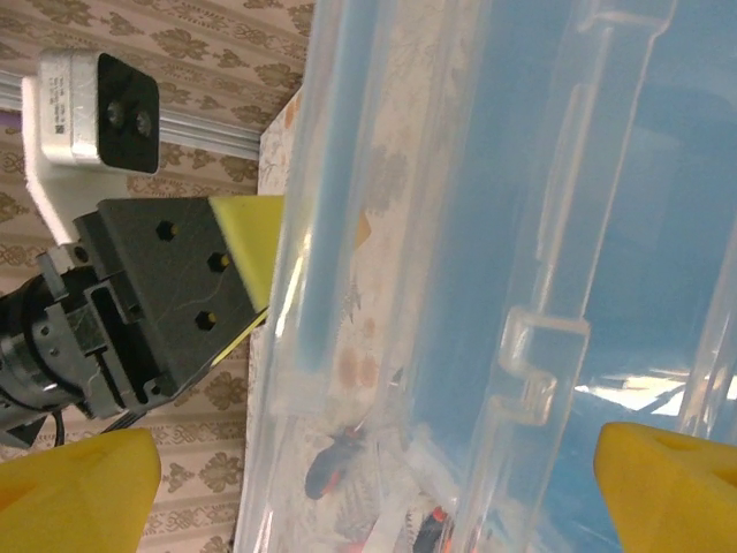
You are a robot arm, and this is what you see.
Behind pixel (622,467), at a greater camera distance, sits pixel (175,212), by 40 mm.
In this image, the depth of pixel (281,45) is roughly 591 mm.
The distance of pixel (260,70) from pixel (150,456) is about 662 mm.
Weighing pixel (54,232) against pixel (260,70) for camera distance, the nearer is pixel (54,232).
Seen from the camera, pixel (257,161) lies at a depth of 878 mm.
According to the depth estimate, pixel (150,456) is 91 mm from the camera.
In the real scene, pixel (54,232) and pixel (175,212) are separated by 71 mm, point to point.
